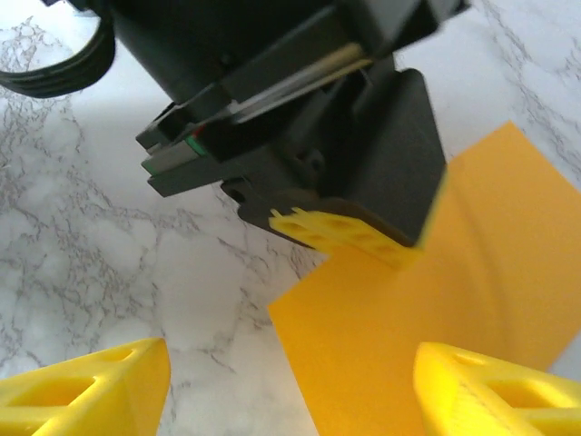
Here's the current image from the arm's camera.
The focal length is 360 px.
**Question:** Question for the scene: gripper goes 3 centimeters ahead in its facing direction — is the paper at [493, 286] still beyond it? (Y/N)
**Answer:** Y.

**Question:** How far does the paper sit to either side of the jaws? Tell me briefly.
**Answer:** 9.4 centimeters right to line up with the paper.

